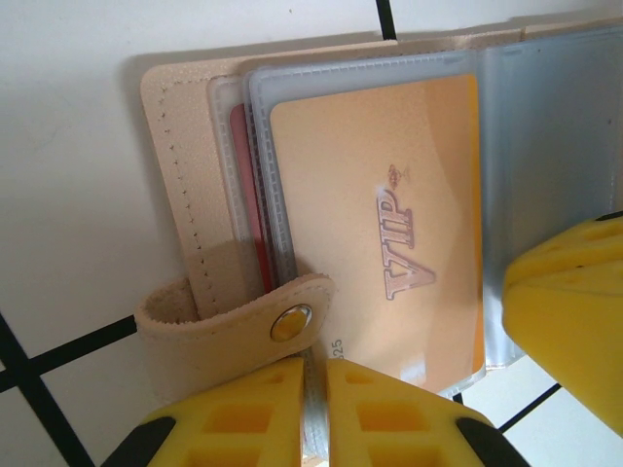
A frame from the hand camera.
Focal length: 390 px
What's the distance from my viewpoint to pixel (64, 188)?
70mm
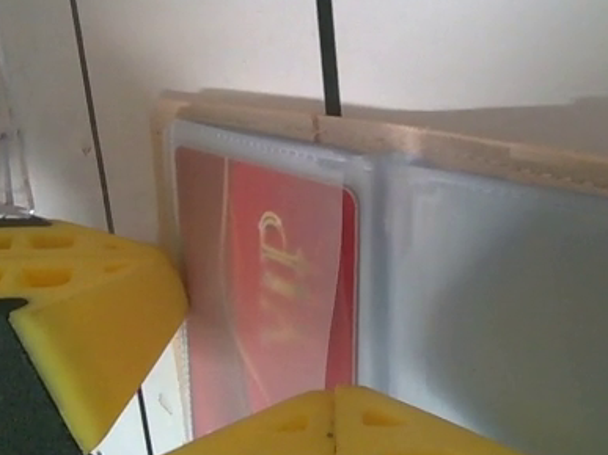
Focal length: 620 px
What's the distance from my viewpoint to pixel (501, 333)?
96mm
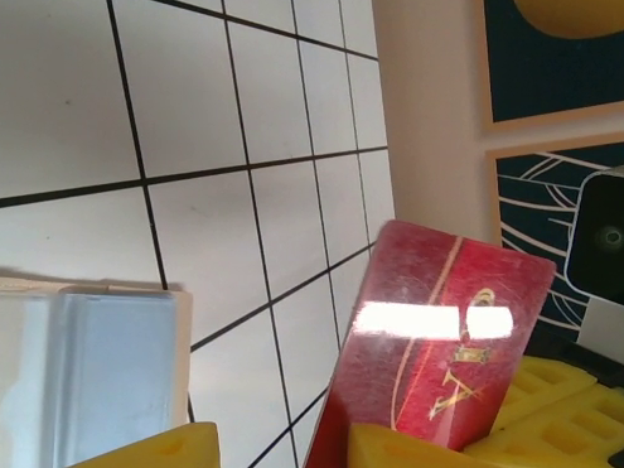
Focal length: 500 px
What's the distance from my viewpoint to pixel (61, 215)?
218mm
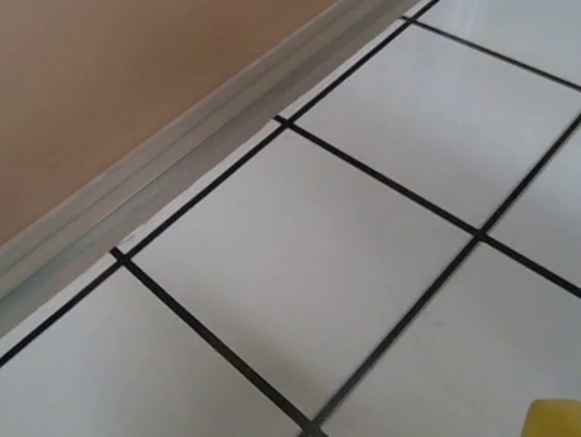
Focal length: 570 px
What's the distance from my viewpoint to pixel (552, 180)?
243mm
